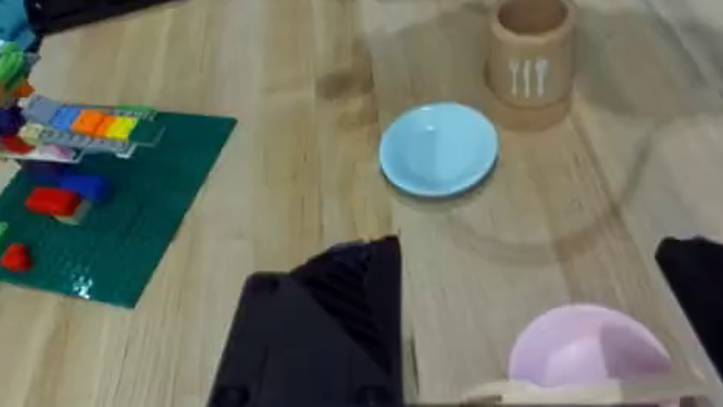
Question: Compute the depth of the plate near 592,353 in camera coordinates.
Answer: 27.8 cm.

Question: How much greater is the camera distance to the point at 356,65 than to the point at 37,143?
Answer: 7.5 cm.

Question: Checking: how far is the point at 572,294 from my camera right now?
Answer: 30.5 cm.

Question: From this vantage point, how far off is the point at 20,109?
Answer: 37.8 cm.

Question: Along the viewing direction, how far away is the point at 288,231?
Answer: 37.4 cm.

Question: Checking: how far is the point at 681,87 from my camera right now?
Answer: 37.1 cm.

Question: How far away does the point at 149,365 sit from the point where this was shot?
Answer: 33.8 cm.

